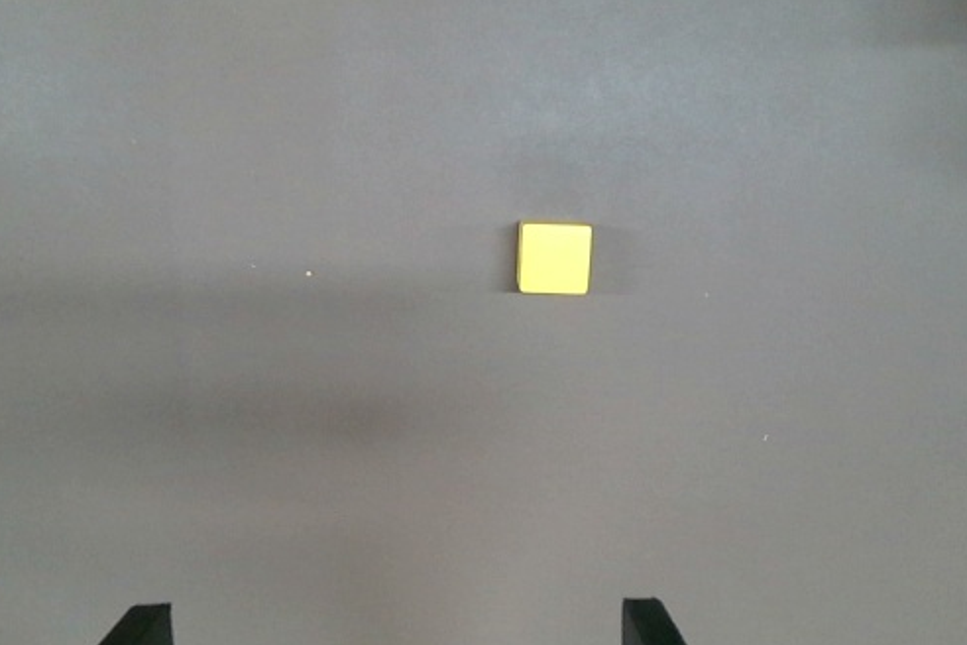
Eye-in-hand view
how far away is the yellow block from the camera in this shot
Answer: The yellow block lies at roughly 549mm from the camera.
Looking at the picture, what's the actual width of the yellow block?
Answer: The width of the yellow block is 51mm.
